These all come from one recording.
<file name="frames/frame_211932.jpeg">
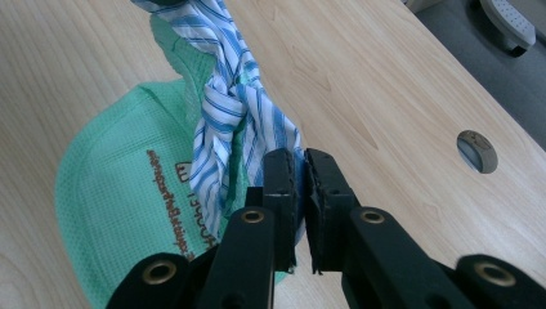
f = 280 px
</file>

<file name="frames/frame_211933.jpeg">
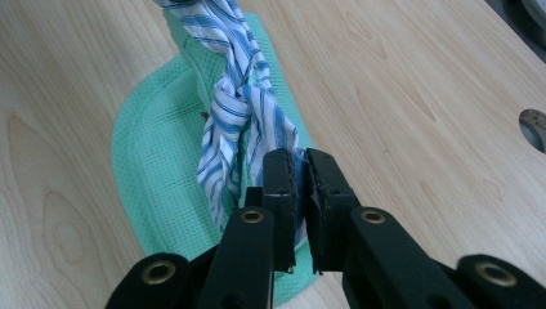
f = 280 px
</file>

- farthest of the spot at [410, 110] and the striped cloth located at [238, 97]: spot at [410, 110]
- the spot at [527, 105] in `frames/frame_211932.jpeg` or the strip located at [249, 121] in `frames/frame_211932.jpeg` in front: strip located at [249, 121] in `frames/frame_211932.jpeg`
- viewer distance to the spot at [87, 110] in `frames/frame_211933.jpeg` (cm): 18.4
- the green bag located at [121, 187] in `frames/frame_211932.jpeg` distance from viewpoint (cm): 19.3
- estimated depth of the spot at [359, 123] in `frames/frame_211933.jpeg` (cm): 22.6
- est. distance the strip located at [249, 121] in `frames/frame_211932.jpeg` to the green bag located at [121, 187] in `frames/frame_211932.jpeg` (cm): 14.0
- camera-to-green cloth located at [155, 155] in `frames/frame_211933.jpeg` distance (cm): 18.0
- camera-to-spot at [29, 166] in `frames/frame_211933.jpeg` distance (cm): 16.4
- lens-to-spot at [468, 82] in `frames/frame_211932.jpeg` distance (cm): 32.8
